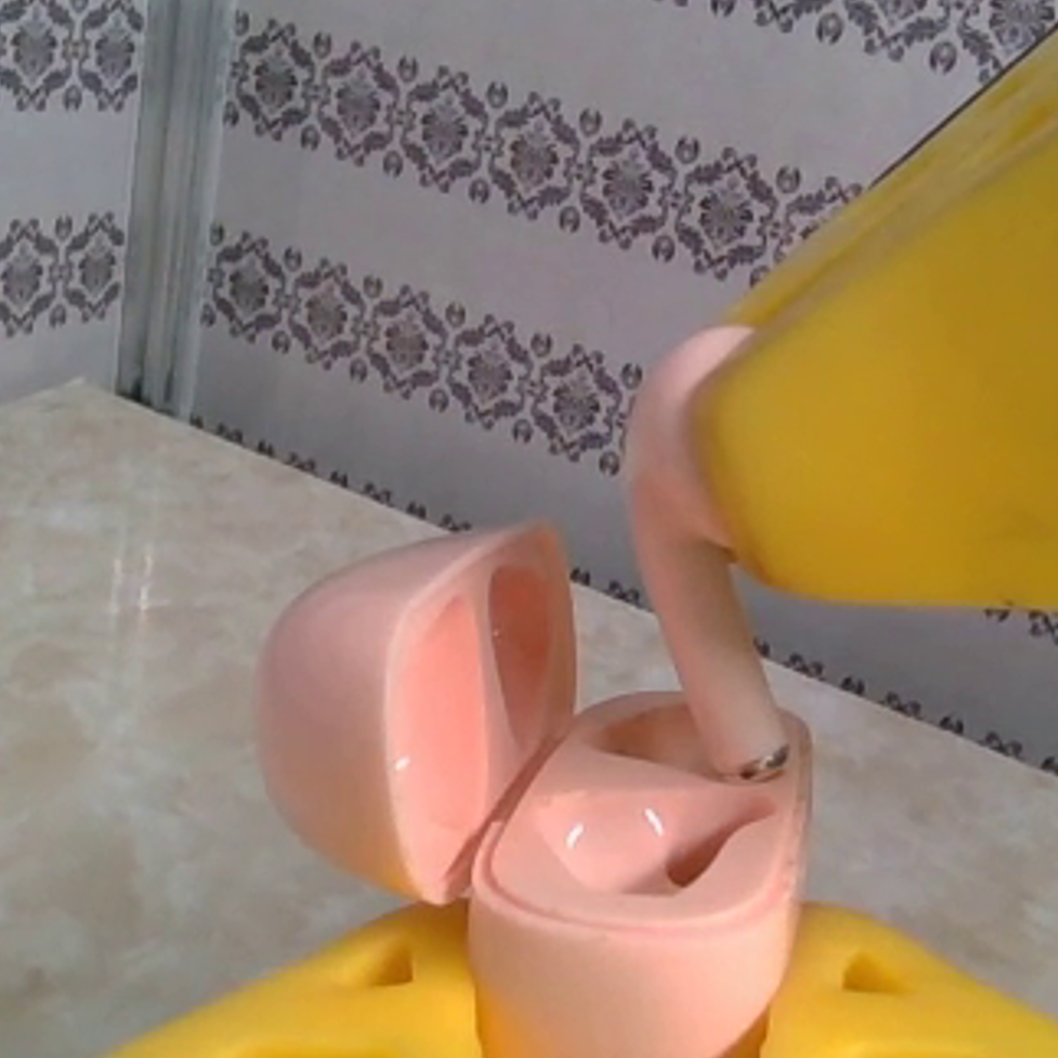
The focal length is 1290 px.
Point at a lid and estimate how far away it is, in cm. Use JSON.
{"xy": [407, 705], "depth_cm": 7.9}
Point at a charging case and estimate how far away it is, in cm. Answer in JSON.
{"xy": [620, 951], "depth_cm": 7.3}
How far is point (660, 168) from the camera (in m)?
0.712
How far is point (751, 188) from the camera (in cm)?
69.6
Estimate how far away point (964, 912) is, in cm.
52.2
